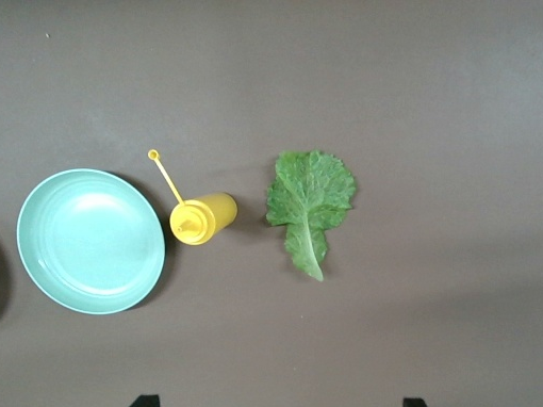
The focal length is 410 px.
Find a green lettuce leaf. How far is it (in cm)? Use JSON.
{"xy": [311, 202], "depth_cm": 54.5}
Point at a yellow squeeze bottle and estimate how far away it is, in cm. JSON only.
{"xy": [203, 218], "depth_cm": 42.1}
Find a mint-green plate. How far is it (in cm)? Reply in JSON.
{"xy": [88, 240], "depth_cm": 56.9}
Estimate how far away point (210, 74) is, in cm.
53.2
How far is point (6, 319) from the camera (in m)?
0.60
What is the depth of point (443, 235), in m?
0.58
